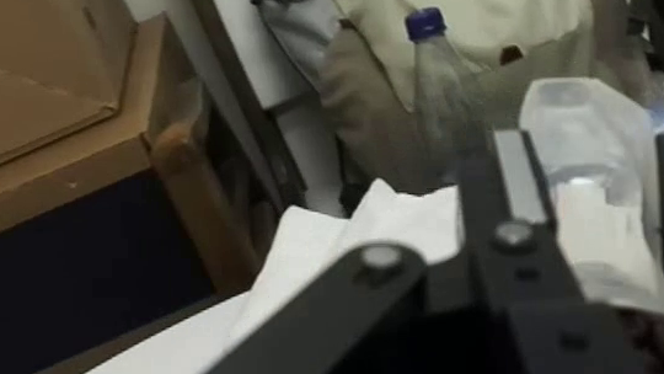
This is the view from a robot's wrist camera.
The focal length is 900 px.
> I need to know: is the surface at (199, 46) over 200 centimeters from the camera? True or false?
False
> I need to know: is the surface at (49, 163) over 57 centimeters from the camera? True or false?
True
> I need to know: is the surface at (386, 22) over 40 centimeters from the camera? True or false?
True
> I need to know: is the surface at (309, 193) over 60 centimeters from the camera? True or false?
True
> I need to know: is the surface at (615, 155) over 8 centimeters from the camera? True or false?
True
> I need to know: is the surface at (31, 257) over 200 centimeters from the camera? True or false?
False
